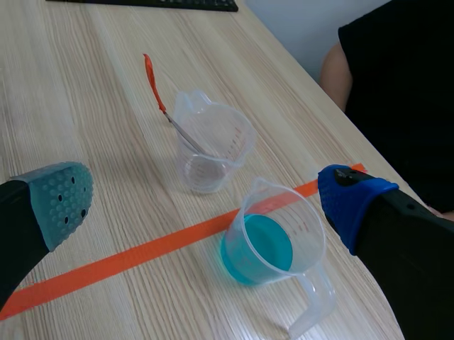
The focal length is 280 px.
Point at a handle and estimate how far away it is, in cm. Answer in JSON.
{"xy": [314, 281], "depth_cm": 25.9}
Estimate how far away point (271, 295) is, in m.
0.318
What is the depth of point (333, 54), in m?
0.721
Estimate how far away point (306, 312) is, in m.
0.274
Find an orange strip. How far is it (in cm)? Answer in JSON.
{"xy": [46, 290], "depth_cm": 26.1}
